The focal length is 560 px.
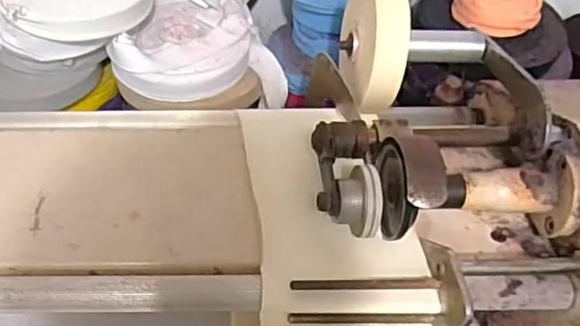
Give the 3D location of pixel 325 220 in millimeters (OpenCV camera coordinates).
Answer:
(21, 39, 379)

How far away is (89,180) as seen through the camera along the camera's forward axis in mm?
383

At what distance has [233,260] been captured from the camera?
14.26 inches

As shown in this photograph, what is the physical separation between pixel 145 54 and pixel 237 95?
9.4 centimetres

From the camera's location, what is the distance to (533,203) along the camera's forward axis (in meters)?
0.373

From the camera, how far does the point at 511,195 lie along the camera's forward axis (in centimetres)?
36.9

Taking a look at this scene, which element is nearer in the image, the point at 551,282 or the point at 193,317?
the point at 551,282

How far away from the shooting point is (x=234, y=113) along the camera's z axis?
1.486 ft

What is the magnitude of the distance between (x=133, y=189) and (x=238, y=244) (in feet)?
0.276

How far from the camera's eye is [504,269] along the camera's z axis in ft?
1.132

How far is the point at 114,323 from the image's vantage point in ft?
1.385

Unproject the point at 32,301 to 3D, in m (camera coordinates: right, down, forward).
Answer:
(-0.157, 0.085, 0.317)

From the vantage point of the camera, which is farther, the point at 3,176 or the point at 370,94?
the point at 370,94

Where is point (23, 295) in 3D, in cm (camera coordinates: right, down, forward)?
(-16.3, 8.1, 31.8)

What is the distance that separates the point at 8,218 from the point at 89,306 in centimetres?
8.8

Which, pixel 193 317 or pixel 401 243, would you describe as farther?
pixel 193 317

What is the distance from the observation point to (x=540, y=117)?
384mm

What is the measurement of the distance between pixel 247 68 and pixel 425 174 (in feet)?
0.874

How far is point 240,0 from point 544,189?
0.361m

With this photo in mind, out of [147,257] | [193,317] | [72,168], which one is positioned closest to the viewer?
[147,257]

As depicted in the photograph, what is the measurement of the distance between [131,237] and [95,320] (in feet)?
0.358

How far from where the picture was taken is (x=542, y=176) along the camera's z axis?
375 millimetres

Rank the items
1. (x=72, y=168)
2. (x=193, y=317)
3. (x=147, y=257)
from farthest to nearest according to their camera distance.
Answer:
(x=193, y=317) > (x=72, y=168) > (x=147, y=257)
